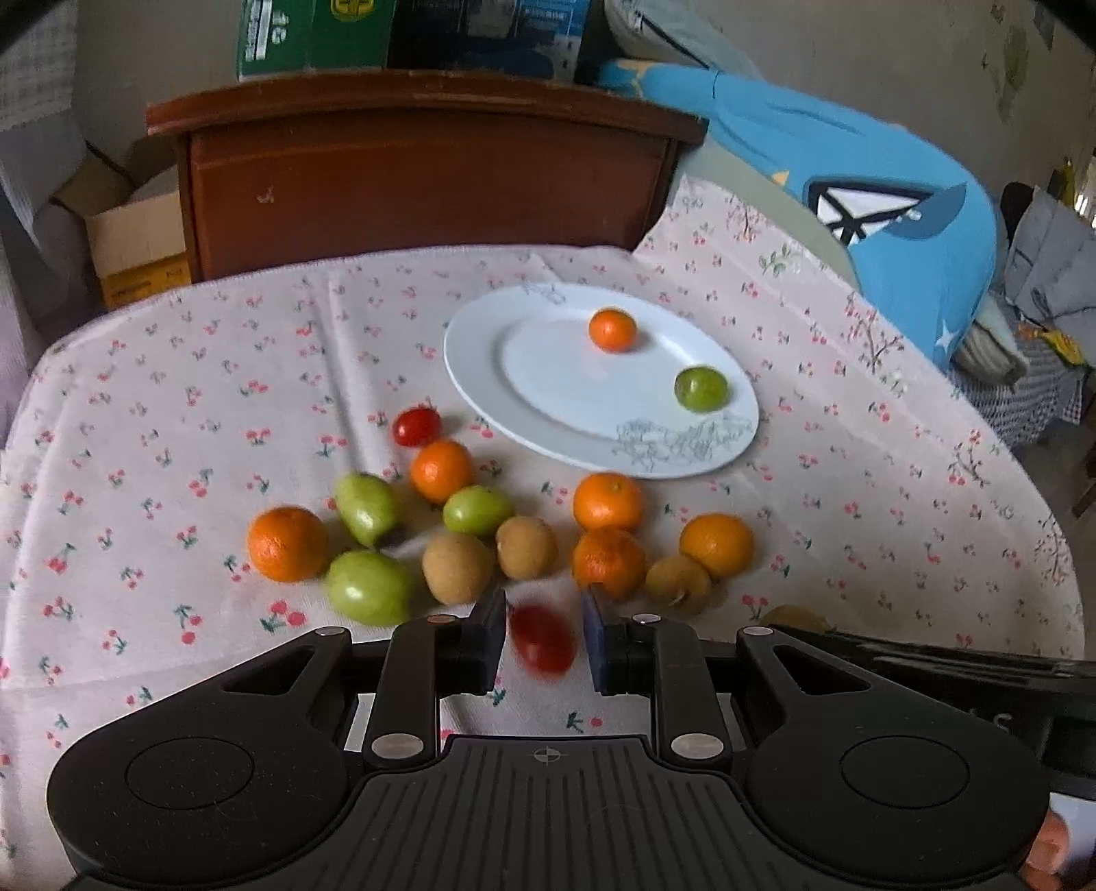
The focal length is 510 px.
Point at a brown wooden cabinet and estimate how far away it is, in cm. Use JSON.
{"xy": [425, 177], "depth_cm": 36.2}
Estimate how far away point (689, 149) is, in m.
0.44
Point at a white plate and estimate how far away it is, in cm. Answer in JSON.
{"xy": [548, 404], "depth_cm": 28.9}
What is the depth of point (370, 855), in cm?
4.0
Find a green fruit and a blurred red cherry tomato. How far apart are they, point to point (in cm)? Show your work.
Green fruit: at (700, 388), depth ≈ 29.6 cm
Blurred red cherry tomato: at (542, 637), depth ≈ 18.7 cm
Offset across the image ≈ 14.7 cm
Depth offset = 29.6 - 18.7 = 10.9 cm
Straight-line distance = sqrt(offset across the image^2 + depth offset^2) = sqrt(14.7^2 + 10.9^2) = 18.3 cm
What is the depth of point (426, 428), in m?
0.25
